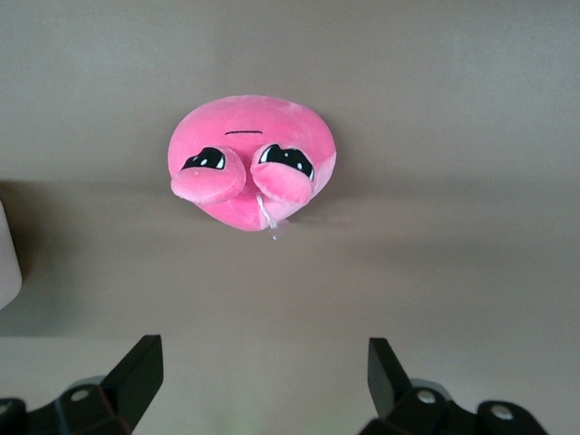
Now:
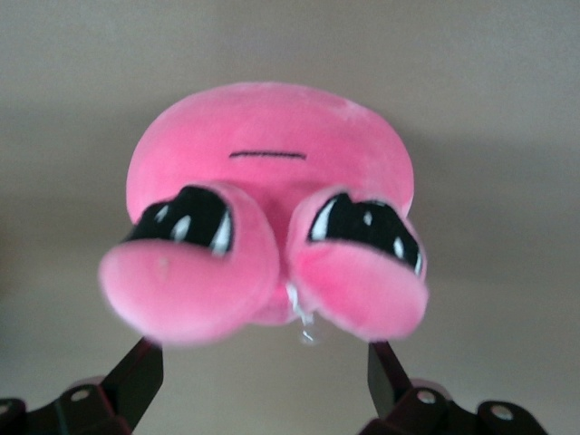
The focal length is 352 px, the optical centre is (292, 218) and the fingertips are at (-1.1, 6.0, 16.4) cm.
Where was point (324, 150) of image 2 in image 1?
[272, 129]
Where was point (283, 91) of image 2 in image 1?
[252, 99]
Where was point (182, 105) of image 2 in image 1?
[198, 110]
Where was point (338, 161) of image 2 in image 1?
[279, 134]
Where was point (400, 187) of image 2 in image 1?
[319, 149]
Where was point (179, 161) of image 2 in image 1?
[199, 138]
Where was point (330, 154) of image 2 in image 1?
[275, 131]
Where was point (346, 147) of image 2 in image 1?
[284, 127]
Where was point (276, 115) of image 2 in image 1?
[248, 112]
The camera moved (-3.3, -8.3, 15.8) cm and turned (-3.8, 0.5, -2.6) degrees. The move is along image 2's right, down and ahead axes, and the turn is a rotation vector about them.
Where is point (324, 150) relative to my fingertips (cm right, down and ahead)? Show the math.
Match in image 1: (272, 129)
Lens distortion: small
Without the rotation = (272, 129) rotated by (3.8, -0.5, 2.6) degrees = (273, 103)
Shift in x = 273 - 324 = -51 px
Pixels from centre = 273 - 292 = -19 px
Depth = (focal length * move right - pixels from centre * move ahead) / shift = (352 * (-3.3) - (-19) * 15.8) / (-51) = (-1161.6 - (-300.2)) / (-51) = -861.4 / (-51) = 16.9 cm
Right of the camera = (x - centre x) * depth / focal length = (324 - 292) * 16.9 / 352 = 1.5 cm
Down from the camera = (y - centre y) * depth / focal length = (150 - 218) * 16.9 / 352 = -3.3 cm
Offset = (right, down, depth) - fingertips = (1.5, -3.3, 16.9) - (-1.1, 6.0, 16.4) = (2.6, -9.3, 0.5) cm
Would the fingertips close on that exact spot? no
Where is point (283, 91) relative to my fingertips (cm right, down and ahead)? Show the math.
Match in image 1: (252, 99)
Lens distortion: small
Without the rotation = (252, 99) rotated by (3.8, -0.5, 2.6) degrees = (254, 70)
Shift in x = 254 - 283 = -29 px
Pixels from centre = 254 - 292 = -38 px
Depth = (focal length * move right - pixels from centre * move ahead) / shift = (352 * (-3.3) - (-38) * 15.8) / (-29) = (-1161.6 - (-600.4)) / (-29) = -561.2 / (-29) = 19.4 cm
Right of the camera = (x - centre x) * depth / focal length = (283 - 292) * 19.4 / 352 = -0.5 cm
Down from the camera = (y - centre y) * depth / focal length = (91 - 218) * 19.4 / 352 = -7.0 cm
Offset = (right, down, depth) - fingertips = (-0.5, -7.0, 19.4) - (-1.1, 6.0, 16.4) = (0.6, -13.0, 3.0) cm
Would the fingertips close on that exact spot? no
